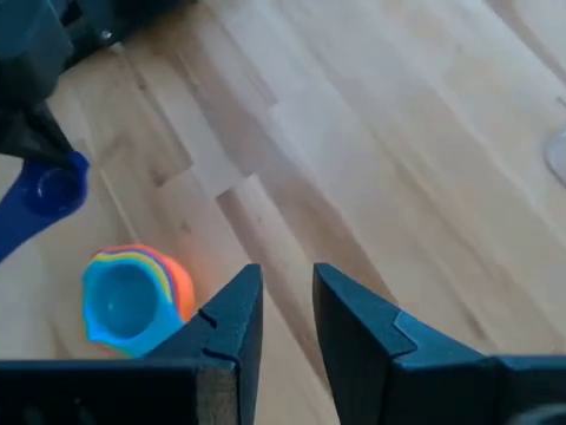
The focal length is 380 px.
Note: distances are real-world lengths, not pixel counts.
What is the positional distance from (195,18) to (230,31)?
0.044 m

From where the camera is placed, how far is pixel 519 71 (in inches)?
13.92

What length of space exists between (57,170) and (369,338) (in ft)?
0.951

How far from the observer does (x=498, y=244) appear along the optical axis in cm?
32.4

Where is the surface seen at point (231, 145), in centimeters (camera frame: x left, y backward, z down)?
(5.0, -36.6, -6.4)

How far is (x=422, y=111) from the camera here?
0.354 metres

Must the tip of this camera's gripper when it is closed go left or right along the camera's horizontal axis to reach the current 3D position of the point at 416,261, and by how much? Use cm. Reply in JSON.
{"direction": "right", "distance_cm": 10.9}

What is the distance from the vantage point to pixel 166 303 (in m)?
0.270

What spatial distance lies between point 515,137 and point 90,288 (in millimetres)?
371

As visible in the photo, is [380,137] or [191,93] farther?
[191,93]

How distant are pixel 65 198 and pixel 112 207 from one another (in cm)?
7.9

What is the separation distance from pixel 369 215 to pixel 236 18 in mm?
247

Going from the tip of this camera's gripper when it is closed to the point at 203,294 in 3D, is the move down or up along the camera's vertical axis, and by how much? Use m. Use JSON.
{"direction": "down", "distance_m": 0.054}

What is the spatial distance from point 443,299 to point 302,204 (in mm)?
139

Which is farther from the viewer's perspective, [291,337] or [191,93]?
[191,93]

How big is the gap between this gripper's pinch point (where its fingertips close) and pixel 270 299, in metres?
0.229

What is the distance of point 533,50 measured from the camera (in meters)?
0.356

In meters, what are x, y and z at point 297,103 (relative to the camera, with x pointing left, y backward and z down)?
(-0.013, -0.368, -0.104)

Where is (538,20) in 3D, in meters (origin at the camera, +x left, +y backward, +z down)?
(-0.229, -0.362, -0.173)

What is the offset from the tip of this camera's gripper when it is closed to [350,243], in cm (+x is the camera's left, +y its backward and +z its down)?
(-5.6, -22.5, 0.8)

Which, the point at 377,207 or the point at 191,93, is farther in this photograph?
the point at 191,93

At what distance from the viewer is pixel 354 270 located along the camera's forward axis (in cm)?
33.0

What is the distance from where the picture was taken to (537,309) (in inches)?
12.22

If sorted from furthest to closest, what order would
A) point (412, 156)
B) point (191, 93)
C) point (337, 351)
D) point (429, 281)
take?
point (191, 93) → point (412, 156) → point (429, 281) → point (337, 351)

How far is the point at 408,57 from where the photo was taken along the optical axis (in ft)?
1.206

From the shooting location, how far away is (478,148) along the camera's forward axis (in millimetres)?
342

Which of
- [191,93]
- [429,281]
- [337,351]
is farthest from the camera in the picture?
[191,93]
